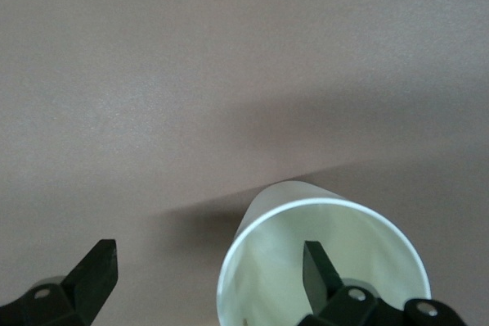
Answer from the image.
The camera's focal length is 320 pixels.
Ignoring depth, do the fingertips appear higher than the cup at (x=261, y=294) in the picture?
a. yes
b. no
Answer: a
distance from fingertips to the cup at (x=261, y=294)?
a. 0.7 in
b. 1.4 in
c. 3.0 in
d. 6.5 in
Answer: b
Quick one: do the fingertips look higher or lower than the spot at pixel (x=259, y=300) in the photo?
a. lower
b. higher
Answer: b
